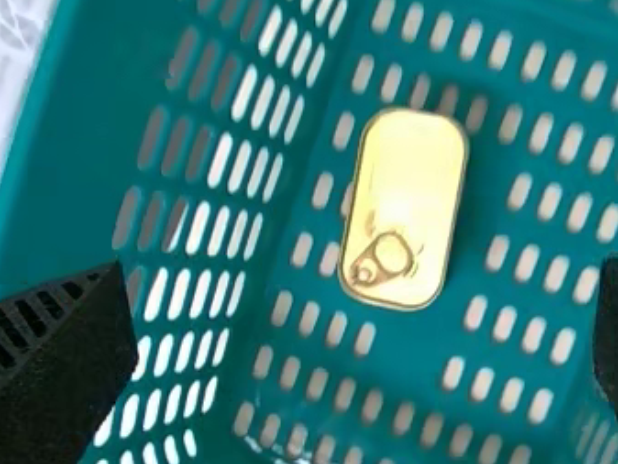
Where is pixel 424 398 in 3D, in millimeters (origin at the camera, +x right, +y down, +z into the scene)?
(68, 98, 411)

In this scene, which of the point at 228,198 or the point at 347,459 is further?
the point at 347,459

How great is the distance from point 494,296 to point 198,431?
0.618 feet

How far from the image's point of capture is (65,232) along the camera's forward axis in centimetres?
27.6

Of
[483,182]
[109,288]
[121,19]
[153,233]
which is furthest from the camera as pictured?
[483,182]

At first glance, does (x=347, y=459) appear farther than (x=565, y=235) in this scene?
Yes

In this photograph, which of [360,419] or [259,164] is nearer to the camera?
[259,164]

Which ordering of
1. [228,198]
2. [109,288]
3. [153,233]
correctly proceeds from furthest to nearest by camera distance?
[228,198] > [153,233] > [109,288]

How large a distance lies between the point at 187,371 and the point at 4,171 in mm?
173

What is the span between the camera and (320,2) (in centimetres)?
38.4

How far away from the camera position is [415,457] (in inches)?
16.23

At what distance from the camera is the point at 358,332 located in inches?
16.66

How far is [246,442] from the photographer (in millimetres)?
441

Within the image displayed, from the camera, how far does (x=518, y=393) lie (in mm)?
398

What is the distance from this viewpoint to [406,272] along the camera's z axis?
368 millimetres

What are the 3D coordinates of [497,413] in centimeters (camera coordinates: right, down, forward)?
(11.0, 10.6, 40.1)

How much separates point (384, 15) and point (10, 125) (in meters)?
0.29

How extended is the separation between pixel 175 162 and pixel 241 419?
0.622ft

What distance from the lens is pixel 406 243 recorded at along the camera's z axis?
1.207 ft

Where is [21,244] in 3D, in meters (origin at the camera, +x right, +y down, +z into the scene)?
(-0.097, 0.005, 0.260)

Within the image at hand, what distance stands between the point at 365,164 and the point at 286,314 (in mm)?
114

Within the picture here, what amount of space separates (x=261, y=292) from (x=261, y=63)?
0.14 m

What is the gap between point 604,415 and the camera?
32.5cm
